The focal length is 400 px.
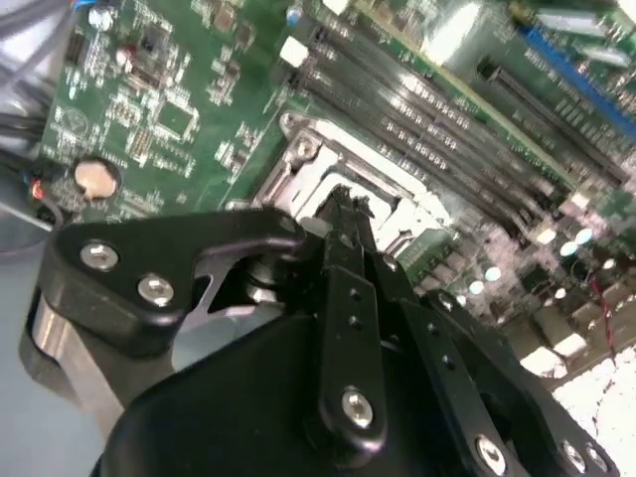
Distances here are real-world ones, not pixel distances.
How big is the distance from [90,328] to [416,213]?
0.542 feet

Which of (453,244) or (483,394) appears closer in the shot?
(483,394)

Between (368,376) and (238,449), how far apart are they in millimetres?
26

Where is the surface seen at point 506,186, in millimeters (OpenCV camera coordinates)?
(96, -25, 197)

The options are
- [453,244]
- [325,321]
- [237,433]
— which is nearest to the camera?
[237,433]

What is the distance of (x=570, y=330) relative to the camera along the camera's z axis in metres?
0.220

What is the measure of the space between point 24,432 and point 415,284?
19.2cm

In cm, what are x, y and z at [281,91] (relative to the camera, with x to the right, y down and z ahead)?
(-1.5, -6.5, 17.6)

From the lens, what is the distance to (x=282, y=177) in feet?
0.629

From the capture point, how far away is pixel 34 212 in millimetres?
209

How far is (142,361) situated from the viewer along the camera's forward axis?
6.9 cm

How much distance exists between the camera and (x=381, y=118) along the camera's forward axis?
0.179 metres

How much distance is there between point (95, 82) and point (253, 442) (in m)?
0.179

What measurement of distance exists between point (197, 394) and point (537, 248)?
189 mm

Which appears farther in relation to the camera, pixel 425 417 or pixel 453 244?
pixel 453 244

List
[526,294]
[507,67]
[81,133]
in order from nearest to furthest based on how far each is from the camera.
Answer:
[507,67]
[81,133]
[526,294]

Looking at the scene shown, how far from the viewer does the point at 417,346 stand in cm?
8.5

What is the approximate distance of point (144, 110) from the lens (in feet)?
0.597

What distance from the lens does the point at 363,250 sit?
0.409ft

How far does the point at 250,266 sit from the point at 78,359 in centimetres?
4.8

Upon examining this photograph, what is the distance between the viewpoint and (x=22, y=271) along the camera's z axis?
7.35 inches

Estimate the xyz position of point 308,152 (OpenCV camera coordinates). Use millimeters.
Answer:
(-4, -39, 184)

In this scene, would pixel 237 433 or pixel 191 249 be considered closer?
pixel 237 433
